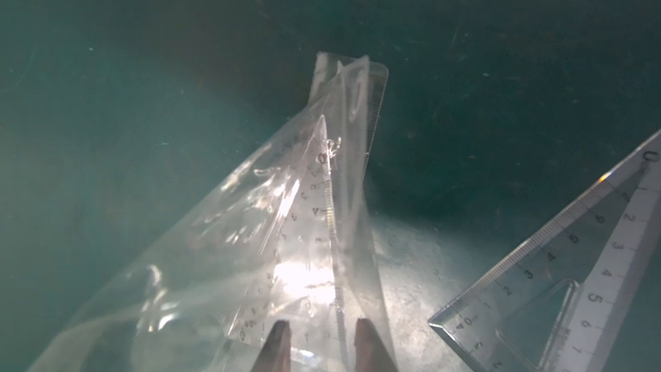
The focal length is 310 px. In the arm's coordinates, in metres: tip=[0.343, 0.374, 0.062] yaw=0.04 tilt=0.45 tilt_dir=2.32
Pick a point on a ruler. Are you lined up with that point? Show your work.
Ruler: pixel (532, 324)
Spot straight below the gripper: (346, 275)
Offset right in the picture ≈ 0.074 m
Offset up in the picture ≈ -0.011 m
Picture right, in the arm's axes = (cos(yaw), sin(yaw)) = (cos(0.04), sin(0.04)) = (0.999, 0.040)
Picture up, in the arm's axes = (-sin(yaw), cos(yaw)) = (-0.040, 0.999)
Move = offset right × picture right + offset up × picture up = 0.074 × (0.999, 0.040) + (-0.011) × (-0.040, 0.999) = (0.074, -0.008) m
Target = tip + move = (0.343, 0.374) + (0.074, -0.008) = (0.417, 0.366) m
Length of the move = √(0.074² + (-0.008)²) = 0.074 m
Lined up (within 0.02 m)? 0.074 ≥ 0.02, so no
